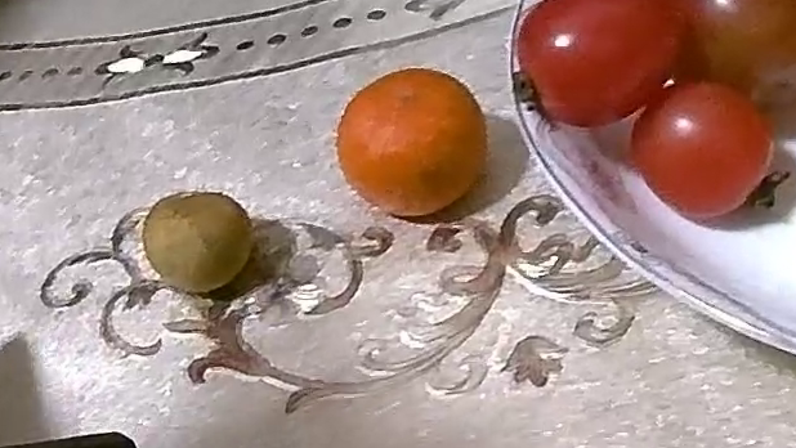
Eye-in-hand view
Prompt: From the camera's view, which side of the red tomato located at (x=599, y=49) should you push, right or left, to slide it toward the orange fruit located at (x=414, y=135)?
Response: right

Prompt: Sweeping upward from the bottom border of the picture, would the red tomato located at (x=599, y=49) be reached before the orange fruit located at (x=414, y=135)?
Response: no

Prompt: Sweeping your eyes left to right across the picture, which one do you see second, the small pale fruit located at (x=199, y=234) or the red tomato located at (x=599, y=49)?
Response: the red tomato

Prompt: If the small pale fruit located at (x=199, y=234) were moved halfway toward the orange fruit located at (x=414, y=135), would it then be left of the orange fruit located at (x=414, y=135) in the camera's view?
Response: yes

